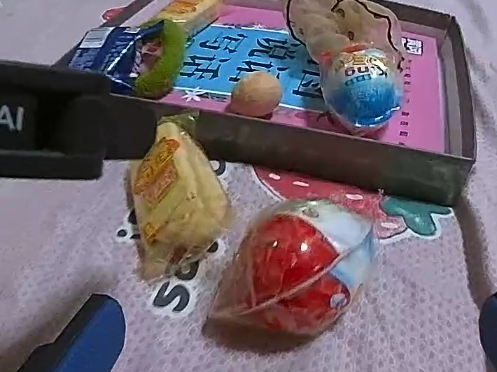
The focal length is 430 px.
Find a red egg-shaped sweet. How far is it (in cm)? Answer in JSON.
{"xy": [302, 268], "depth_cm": 14.5}
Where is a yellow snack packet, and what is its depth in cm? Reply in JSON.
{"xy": [176, 194], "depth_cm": 19.0}
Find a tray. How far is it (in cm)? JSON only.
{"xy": [344, 159], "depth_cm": 24.7}
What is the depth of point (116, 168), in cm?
25.1
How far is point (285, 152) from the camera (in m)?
0.253
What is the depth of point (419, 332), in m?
0.175
